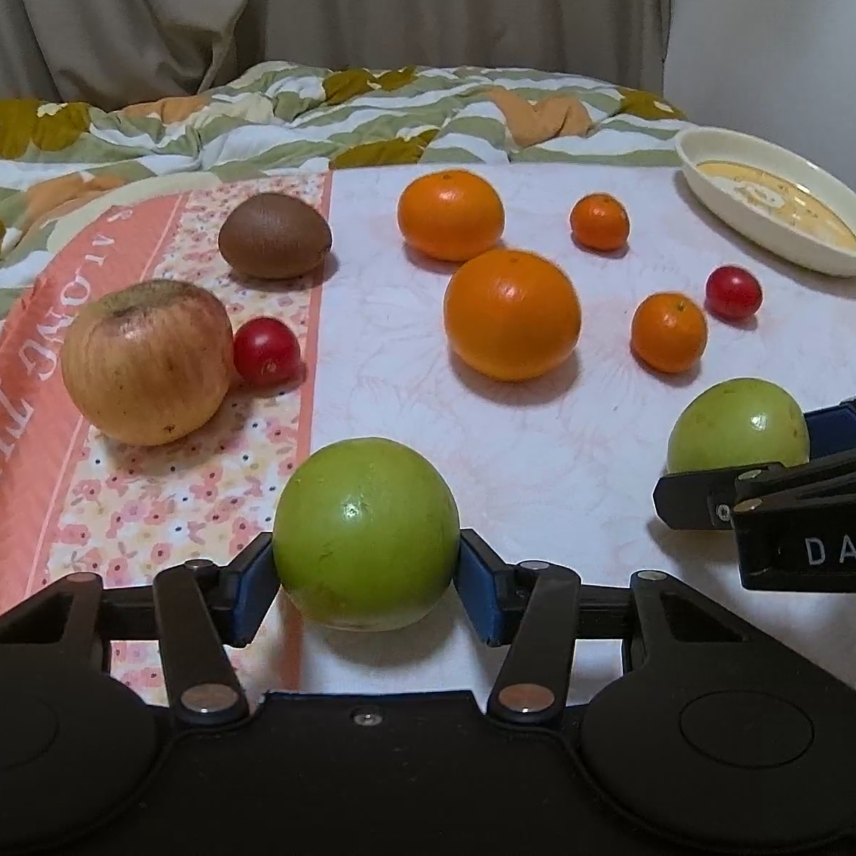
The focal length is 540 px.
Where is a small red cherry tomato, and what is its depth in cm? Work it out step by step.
Pixel: (265, 350)
Edge pixels: (259, 316), (274, 388)
Span in the image = sqrt((274 - 259)**2 + (388 - 316)**2) = 74 px
Physical span ~ 3.2 cm
Distance = focal length * physical span / span in the image = 540 * 3.2 / 74 = 23.4 cm
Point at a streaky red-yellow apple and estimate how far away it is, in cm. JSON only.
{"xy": [146, 361], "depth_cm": 17.5}
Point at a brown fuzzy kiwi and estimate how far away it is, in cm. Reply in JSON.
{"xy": [274, 235], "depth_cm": 26.2}
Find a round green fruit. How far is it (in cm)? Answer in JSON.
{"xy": [366, 531], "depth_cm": 12.1}
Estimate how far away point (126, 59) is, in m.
1.025
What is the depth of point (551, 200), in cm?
32.0
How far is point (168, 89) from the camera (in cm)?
113.7
